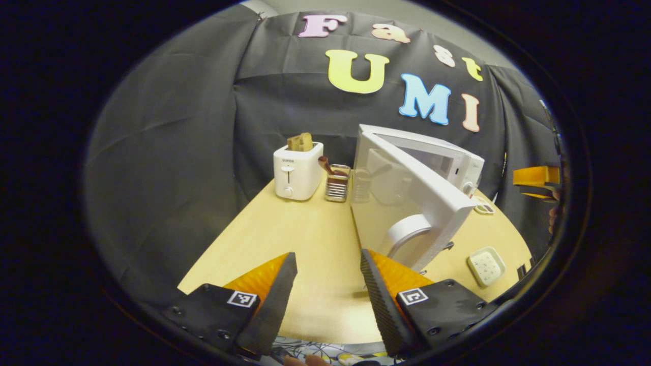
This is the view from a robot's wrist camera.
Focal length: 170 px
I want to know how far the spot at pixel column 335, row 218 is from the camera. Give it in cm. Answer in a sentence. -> Measured from the camera, the spot at pixel column 335, row 218 is 48.3 centimeters away.
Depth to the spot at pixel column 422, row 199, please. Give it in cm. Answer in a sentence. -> In camera coordinates, the spot at pixel column 422, row 199 has a depth of 15.1 centimeters.
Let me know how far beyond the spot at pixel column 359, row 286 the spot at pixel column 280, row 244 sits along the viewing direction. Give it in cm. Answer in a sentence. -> The spot at pixel column 280, row 244 is farther from the camera than the spot at pixel column 359, row 286 by 9.8 centimeters.
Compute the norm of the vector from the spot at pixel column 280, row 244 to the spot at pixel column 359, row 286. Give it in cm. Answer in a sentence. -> The distance separating the spot at pixel column 280, row 244 and the spot at pixel column 359, row 286 is roughly 22.1 centimeters.
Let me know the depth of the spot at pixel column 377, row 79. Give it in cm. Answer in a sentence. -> The scene depth at the spot at pixel column 377, row 79 is 68.2 centimeters.
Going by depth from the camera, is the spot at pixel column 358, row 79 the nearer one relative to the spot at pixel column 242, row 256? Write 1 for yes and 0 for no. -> 0
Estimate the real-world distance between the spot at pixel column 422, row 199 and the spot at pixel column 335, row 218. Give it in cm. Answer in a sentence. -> The spot at pixel column 335, row 218 lies at a distance from the spot at pixel column 422, row 199 of about 35.4 centimeters.
